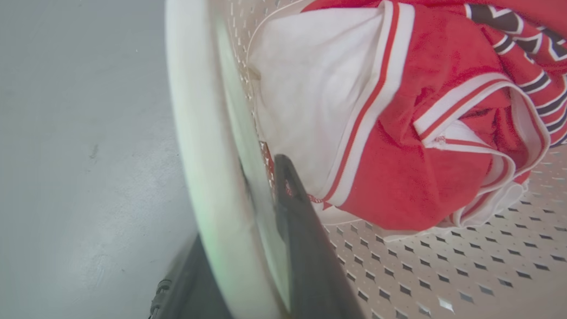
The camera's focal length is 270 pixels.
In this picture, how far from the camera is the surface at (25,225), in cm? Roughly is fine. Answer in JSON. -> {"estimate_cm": 34}
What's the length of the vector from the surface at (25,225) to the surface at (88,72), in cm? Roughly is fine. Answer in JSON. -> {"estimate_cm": 23}
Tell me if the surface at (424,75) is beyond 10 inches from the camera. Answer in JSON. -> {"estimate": false}
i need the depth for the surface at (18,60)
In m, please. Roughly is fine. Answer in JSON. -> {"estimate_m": 0.33}
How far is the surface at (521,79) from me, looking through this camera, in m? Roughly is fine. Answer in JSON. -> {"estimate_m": 0.20}
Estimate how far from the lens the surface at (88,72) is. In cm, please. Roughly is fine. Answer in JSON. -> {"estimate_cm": 34}
